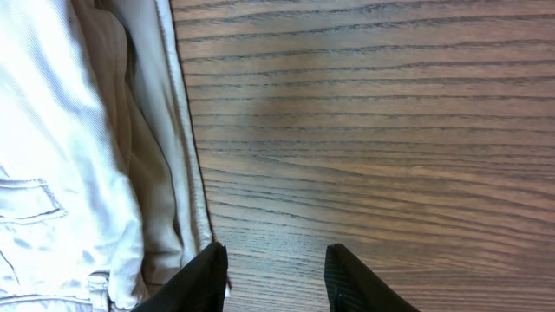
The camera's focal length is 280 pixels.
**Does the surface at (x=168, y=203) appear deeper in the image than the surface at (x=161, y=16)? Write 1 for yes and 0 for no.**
1

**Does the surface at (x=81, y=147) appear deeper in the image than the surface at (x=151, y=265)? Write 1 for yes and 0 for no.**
0

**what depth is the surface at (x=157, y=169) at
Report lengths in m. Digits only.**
0.175

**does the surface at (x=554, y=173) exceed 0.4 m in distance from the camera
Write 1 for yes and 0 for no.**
0

